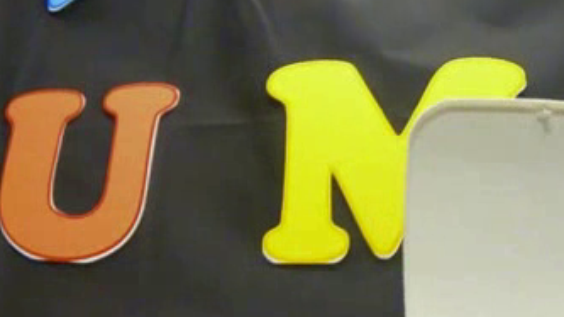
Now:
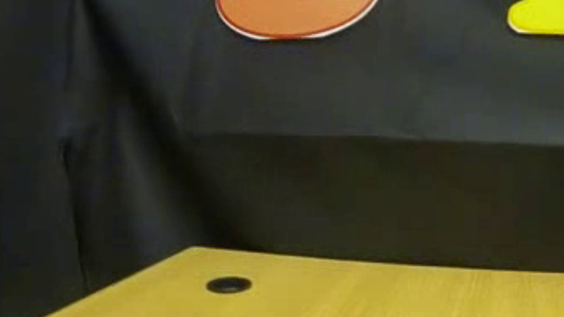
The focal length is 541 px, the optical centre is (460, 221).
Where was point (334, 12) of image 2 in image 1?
[99, 236]
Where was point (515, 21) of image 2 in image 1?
[270, 249]
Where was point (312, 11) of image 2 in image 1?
[80, 232]
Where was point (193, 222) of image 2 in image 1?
out of view
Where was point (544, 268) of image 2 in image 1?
out of view
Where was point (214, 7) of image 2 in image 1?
out of view
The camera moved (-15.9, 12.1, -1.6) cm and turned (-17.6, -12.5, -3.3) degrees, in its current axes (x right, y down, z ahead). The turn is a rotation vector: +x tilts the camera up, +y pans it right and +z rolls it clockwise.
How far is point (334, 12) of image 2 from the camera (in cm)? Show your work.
Same point in image 1: (99, 236)
Lens distortion: too large to triangulate
Depth by eye ≈ 66.8 cm
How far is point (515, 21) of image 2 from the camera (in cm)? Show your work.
Same point in image 1: (270, 249)
Lens distortion: too large to triangulate
Depth by eye ≈ 64.4 cm
